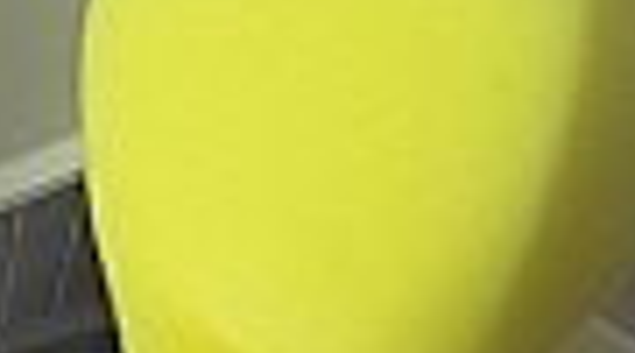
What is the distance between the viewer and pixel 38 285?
2.447 feet

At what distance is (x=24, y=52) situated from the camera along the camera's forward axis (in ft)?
0.798

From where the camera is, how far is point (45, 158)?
0.259 m

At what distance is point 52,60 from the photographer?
252 mm

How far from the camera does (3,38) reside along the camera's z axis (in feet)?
0.773
